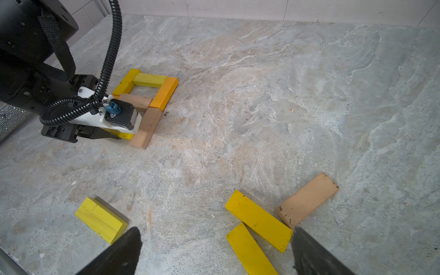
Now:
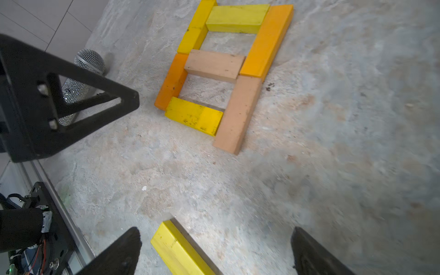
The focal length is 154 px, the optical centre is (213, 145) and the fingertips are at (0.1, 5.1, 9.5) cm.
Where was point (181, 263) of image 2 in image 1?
[98, 217]
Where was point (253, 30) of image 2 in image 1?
[158, 86]
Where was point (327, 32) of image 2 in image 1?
[192, 90]
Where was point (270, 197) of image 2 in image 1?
[161, 168]
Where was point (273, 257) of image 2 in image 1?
[161, 198]
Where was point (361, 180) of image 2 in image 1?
[201, 151]
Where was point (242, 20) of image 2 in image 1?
[153, 81]
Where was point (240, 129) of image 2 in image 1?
[146, 133]
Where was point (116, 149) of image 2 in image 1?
[49, 160]
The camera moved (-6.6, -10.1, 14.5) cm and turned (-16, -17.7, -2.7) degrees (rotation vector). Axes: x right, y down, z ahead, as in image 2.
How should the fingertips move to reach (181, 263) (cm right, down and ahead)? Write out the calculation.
Same point in image 1: (98, 217)
Lens distortion: small
Corrected for the turn = (98, 217) rotated by (16, 17.7, 2.7) degrees = (164, 160)
Parallax in y = 160 − 263 = -103 px
Pixels from centre = 160 − 145 = 15 px
Depth = (focal length × move down − pixels from centre × move ahead) ÷ parallax = (154 × (-10.1) − 15 × 14.5) ÷ (-103) = (-1555.4 − 217.5) ÷ (-103) = -1772.9 ÷ (-103) = 17.2 cm
Right of the camera ≈ -3.6 cm
Down from the camera ≈ 12.2 cm
Offset = (right, down, depth) − fingertips = (-3.6, 12.2, 17.2) − (0.1, 5.1, 9.5) = (-3.7, 7.1, 7.7) cm
Would closing now pinch that exact spot? no
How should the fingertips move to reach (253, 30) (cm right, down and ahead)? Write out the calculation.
Same point in image 1: (158, 86)
Lens distortion: small
Corrected for the turn = (158, 86) rotated by (16, 17.7, 2.7) degrees = (208, 33)
Parallax in x = 208 − 253 = -45 px
Pixels from centre = 208 − 213 = -5 px
Depth = (focal length × move right − pixels from centre × move ahead) ÷ parallax = (154 × (-6.6) − (-5) × 14.5) ÷ (-45) = (-1016.4 − (-72.5)) ÷ (-45) = -943.9 ÷ (-45) = 21.0 cm
Right of the camera ≈ 5.5 cm
Down from the camera ≈ -14.7 cm
Offset = (right, down, depth) − fingertips = (5.5, -14.7, 21.0) − (0.1, 5.1, 9.5) = (5.4, -19.8, 11.5) cm
Would closing now pinch that exact spot? no
